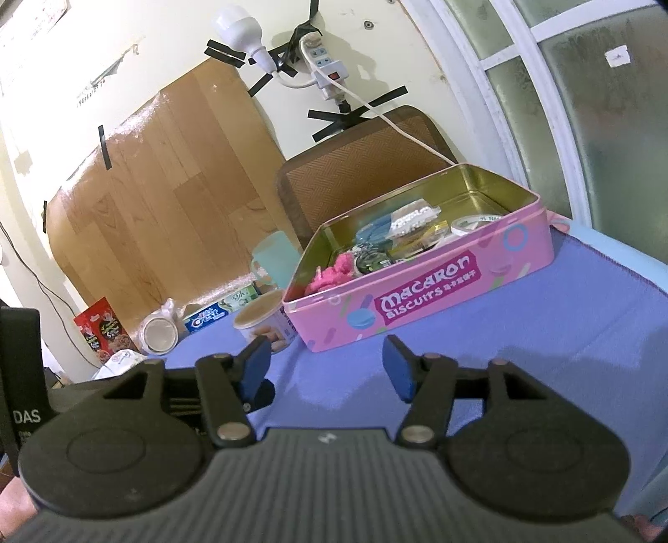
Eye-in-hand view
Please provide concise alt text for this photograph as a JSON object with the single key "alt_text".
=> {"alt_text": "A tilted view past a black gripper of a pink tin of assorted items on a blue-covered table, with a brown chair behind it."}
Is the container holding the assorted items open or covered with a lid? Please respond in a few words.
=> Open, with no lid on
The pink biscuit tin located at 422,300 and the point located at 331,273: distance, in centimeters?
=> 13.0 cm.
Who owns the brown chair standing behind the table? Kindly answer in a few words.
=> The photo cannot tell
